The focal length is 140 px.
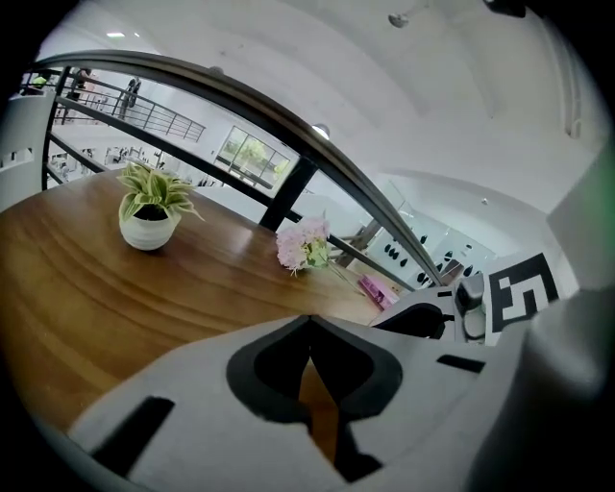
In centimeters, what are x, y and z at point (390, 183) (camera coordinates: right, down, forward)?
(209.5, -149.9, 313.3)

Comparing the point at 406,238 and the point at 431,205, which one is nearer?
the point at 406,238

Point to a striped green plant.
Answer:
(149, 216)

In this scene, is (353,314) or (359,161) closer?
(353,314)

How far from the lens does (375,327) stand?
0.149m

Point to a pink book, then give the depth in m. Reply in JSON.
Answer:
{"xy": [379, 289], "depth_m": 0.421}

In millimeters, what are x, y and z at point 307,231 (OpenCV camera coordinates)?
(4, -23, 270)

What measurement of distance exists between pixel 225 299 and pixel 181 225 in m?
0.138

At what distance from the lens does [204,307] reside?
0.377ft

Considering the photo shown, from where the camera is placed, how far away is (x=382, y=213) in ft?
1.628

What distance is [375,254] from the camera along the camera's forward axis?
3.847 meters

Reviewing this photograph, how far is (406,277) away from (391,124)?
3.680m

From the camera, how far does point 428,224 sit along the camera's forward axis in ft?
10.103

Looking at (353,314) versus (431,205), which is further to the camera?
(431,205)

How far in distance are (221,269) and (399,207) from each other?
4418 mm

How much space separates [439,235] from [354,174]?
3.843 m

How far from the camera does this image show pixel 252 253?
0.792ft

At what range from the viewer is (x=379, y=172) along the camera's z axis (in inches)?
105.50

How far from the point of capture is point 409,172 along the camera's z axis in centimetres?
195.7
